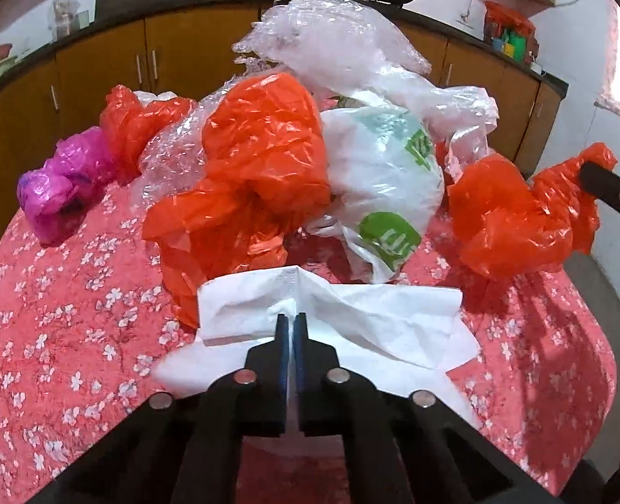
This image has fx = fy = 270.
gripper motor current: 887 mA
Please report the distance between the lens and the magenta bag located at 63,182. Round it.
14 cm.
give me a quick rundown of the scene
A round-edged table with a patterned cloth is piled with scrunched-up plastic bags, and a creased white sheet lies in front of them. A dark gripper reaches in from the bottom of the view. Behind the table there's a curved counter with cabinets under it.
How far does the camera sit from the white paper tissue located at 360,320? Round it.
12 cm.
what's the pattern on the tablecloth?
It has a print of small flowers scattered all over it.
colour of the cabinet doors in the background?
brown
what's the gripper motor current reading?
887 mA
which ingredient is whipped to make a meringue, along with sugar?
egg whites
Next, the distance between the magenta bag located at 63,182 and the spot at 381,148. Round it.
22 cm.
